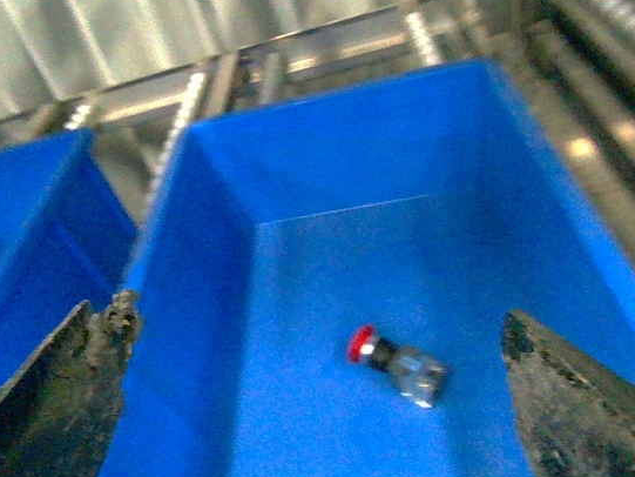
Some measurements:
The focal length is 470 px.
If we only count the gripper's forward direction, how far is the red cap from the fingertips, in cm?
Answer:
About 25.2 cm along the axis.
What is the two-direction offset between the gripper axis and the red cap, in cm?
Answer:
The move is 7.5 cm to the right and 25.1 cm down.
